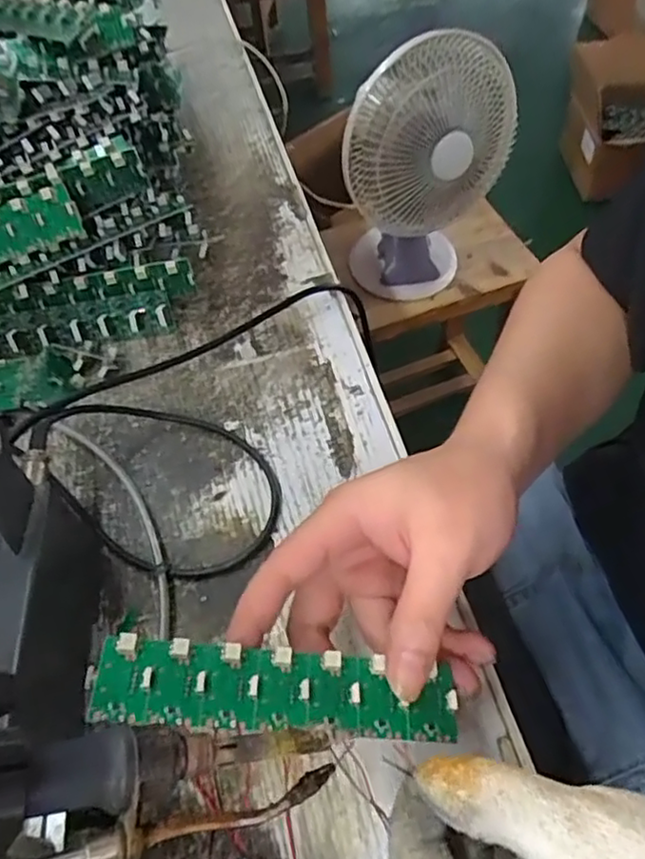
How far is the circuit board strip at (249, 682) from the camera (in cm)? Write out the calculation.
Endpoints: (89, 675), (457, 707)
Real size ≈ 14.0 cm
Apparent size = sqrt((457 - 89)^2 + (707 - 675)^2) = 369 px
Focal length ≈ 640 px
Distance from the camera = focal length * real size / apparent size = 640 * 14.0 / 369 = 24.3 cm
